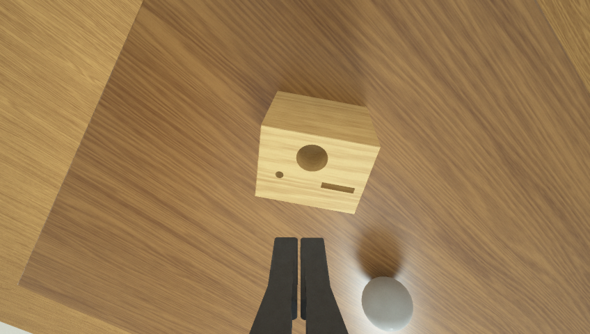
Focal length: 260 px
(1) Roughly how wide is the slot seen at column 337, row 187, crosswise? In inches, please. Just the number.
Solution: 0.2
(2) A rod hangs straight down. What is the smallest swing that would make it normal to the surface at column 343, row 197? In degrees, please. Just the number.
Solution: 0
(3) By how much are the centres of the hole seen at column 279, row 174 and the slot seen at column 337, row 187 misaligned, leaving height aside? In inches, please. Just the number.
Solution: 1.8
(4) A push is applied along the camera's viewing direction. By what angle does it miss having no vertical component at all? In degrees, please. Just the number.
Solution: 56
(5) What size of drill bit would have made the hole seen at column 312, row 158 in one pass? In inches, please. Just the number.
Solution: 0.9
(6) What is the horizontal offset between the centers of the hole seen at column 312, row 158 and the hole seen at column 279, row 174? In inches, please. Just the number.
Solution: 1.2
